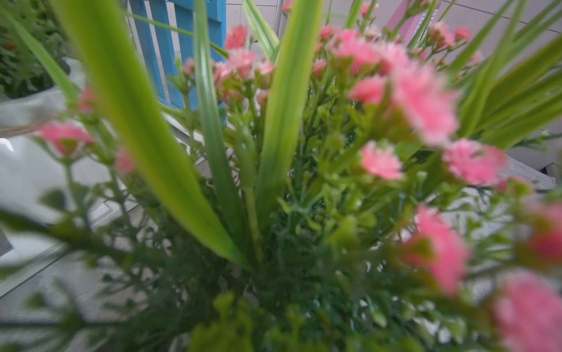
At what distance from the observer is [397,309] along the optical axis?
0.07 m

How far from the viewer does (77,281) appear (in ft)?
0.43

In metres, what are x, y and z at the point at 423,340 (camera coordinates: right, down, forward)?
(0.051, 0.051, 0.068)

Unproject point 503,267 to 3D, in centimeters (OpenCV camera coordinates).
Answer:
(6.0, 2.1, 5.1)

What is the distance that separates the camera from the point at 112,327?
0.11 metres

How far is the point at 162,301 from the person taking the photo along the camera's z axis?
0.08 m

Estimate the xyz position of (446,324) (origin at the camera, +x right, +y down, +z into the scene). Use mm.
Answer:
(49, 38, 55)

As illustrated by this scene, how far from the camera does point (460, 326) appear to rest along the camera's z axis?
5.3 cm

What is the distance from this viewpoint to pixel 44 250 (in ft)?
0.45

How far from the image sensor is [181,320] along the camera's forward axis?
8.6 centimetres

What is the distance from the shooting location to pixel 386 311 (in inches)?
2.83

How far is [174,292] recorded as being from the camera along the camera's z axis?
0.288ft
